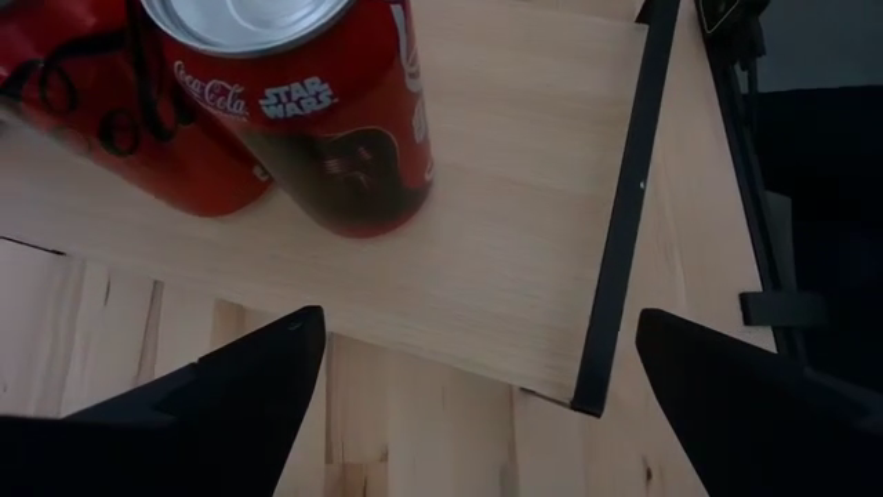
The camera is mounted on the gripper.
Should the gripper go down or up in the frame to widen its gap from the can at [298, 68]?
down
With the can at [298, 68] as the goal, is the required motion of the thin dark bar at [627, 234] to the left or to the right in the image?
left
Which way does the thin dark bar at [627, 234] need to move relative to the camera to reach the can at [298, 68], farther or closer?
closer
